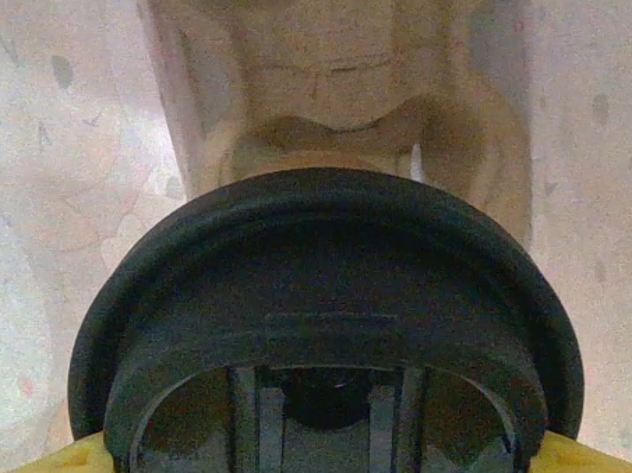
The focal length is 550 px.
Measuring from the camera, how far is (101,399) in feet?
0.288

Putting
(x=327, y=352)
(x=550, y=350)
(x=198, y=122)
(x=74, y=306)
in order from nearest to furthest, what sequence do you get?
(x=327, y=352)
(x=550, y=350)
(x=74, y=306)
(x=198, y=122)

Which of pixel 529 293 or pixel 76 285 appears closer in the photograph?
pixel 529 293

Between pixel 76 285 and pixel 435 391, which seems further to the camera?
pixel 76 285

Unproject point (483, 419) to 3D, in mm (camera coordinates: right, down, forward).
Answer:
(23, 25, 73)

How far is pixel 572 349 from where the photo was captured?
0.086m

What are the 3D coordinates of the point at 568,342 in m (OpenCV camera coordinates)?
(0.040, 0.017, 0.086)

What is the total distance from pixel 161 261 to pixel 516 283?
0.053 meters

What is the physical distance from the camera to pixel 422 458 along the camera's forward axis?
0.244 ft

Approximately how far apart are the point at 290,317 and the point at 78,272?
0.076m

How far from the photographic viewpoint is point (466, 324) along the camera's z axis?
0.232 ft

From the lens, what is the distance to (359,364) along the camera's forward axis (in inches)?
2.58

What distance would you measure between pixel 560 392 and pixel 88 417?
78 mm

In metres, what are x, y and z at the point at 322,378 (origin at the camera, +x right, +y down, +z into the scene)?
(0.001, 0.019, 0.072)

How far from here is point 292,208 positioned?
0.257ft

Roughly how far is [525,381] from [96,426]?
68 mm

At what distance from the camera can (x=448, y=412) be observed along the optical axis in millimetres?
73

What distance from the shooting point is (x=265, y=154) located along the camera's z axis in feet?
0.562

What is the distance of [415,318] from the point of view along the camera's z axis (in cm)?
6.8

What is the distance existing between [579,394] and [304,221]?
2.12 inches

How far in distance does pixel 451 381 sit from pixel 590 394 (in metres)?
0.086

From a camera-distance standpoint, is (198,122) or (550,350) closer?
(550,350)

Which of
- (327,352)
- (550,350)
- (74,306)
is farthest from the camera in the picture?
(74,306)
